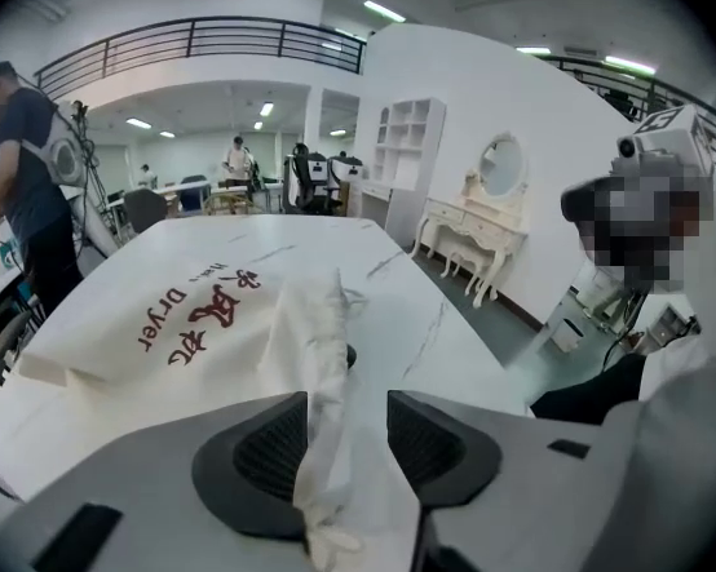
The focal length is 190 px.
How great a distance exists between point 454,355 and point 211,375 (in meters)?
0.252

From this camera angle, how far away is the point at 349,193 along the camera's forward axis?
294.2 cm

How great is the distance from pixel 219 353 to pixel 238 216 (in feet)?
1.664

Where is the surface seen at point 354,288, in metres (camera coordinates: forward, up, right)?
(0.293, -0.004, -0.005)

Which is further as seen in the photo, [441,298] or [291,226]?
[291,226]

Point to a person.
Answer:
(29,163)

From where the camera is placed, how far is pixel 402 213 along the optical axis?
7.855ft

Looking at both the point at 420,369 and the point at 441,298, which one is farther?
the point at 441,298

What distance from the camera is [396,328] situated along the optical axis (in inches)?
9.25

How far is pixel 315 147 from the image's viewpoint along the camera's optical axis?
3272 mm

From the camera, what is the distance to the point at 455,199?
2.024 m

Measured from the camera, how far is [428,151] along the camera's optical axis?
2.079m

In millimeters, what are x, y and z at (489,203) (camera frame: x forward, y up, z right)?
(1713, 843, 1324)

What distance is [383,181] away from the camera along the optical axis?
2.782 meters

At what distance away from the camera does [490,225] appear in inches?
57.55

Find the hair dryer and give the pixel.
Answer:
(349, 355)

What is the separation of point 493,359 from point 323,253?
32.8 centimetres

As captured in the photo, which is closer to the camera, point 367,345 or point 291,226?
point 367,345

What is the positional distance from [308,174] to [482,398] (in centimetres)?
265.4
